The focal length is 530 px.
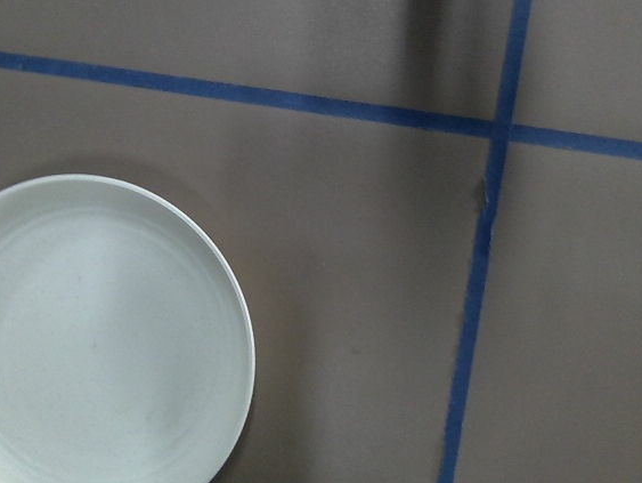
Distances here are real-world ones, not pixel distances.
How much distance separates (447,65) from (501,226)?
0.321ft

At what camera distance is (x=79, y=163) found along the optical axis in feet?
1.047

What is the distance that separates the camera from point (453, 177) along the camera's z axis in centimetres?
30.8

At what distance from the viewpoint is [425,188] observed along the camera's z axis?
309mm

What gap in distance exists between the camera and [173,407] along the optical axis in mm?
317

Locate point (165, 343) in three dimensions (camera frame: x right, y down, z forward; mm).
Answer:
(-94, 61, 317)

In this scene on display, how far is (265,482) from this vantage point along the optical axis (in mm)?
324

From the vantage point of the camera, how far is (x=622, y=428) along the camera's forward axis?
311mm

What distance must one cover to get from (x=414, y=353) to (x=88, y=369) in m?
0.198

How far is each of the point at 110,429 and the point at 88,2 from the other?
0.259m

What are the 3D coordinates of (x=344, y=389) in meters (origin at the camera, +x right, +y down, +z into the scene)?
(0.014, 0.089, 0.317)

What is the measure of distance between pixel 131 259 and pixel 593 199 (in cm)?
27.2

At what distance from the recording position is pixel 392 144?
30.8cm

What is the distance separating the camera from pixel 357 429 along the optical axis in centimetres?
31.8

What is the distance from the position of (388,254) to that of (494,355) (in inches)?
3.37

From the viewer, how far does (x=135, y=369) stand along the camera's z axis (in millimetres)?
319

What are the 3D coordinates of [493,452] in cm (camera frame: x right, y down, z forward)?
(10.1, 12.4, 31.5)

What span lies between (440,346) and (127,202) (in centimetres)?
20.2
